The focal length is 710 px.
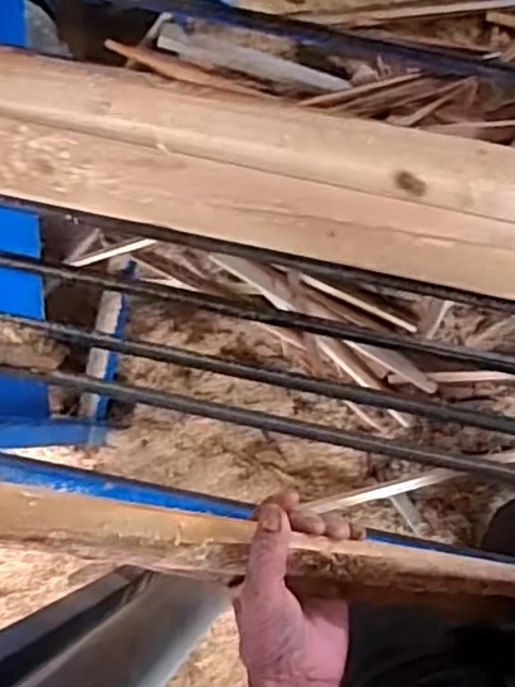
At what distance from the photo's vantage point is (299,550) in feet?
1.52

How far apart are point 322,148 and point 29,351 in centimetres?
26.2

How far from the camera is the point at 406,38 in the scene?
137.2cm

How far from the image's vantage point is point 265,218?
0.53m

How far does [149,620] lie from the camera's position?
822 millimetres

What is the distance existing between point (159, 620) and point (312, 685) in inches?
17.91

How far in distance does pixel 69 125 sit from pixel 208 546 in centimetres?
31.9

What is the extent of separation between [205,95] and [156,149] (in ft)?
0.18

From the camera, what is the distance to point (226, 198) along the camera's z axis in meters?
0.53

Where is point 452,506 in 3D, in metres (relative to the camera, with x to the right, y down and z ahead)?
(0.385, 0.319, 1.334)

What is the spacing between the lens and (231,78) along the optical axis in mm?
1388

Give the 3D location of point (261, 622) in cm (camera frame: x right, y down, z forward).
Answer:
(0.4, 17.6, 43.6)

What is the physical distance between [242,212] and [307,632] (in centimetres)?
29.7

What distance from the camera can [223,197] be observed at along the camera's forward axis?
1.754ft

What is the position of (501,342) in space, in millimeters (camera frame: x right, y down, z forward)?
(489, 1, 1374)

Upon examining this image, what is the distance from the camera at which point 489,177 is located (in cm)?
51.5

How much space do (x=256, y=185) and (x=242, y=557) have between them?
0.862 feet

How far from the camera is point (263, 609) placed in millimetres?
437
